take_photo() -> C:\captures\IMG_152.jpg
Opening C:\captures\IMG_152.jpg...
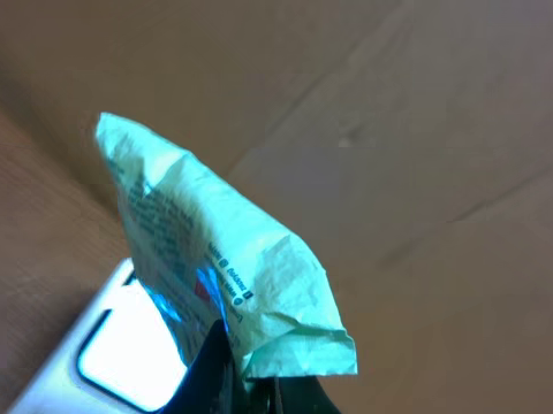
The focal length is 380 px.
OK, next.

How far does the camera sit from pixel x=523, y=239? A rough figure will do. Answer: 10 in
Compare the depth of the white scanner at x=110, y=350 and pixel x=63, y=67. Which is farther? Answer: Pixel x=63, y=67
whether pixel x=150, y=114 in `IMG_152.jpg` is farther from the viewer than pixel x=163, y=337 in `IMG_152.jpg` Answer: Yes
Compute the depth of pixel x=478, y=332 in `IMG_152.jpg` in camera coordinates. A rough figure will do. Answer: 12 in
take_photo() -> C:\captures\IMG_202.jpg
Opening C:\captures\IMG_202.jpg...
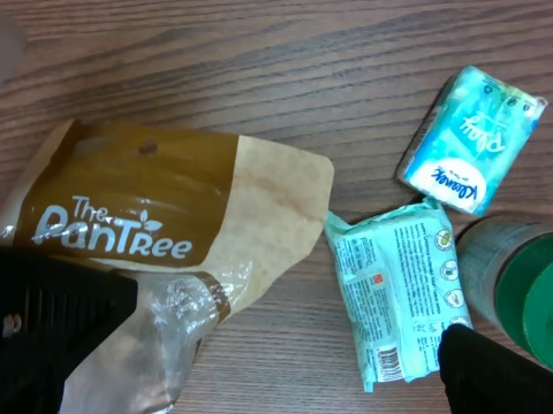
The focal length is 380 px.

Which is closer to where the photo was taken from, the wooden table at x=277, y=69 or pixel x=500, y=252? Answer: Pixel x=500, y=252
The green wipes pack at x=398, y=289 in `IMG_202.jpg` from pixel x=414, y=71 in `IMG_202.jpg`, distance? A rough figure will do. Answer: 5 in
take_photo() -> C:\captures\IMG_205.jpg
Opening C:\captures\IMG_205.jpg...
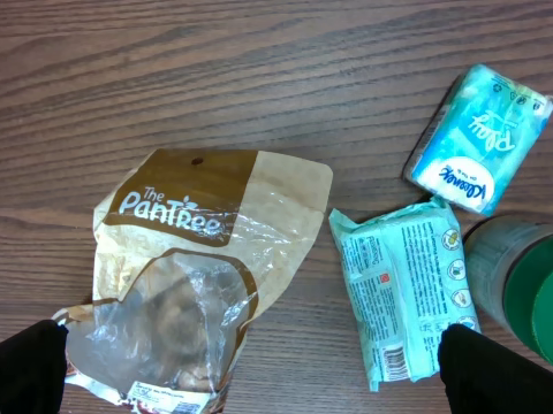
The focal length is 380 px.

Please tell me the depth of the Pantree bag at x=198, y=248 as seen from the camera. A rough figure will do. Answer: 8 in
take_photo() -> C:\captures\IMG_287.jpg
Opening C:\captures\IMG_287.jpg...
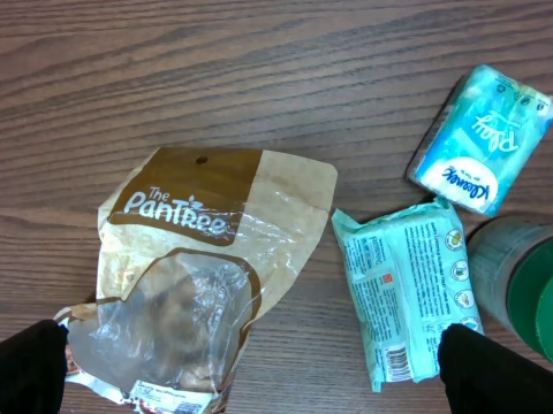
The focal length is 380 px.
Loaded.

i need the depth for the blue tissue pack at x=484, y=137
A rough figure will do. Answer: 8 in
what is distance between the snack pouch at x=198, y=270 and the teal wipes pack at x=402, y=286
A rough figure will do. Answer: 5 in
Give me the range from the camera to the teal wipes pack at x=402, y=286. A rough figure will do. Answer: 9 in
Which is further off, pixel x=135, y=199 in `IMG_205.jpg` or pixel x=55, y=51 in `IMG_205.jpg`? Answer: Pixel x=55, y=51 in `IMG_205.jpg`
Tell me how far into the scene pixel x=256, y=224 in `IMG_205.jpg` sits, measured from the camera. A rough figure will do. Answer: 8 in
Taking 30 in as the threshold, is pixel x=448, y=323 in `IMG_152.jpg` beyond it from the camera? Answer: No
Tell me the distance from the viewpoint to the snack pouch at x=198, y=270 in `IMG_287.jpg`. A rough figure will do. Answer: 8 in
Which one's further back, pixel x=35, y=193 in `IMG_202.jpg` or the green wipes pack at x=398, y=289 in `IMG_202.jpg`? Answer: The green wipes pack at x=398, y=289 in `IMG_202.jpg`
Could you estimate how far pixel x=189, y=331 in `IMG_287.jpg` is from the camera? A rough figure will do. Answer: 9 in
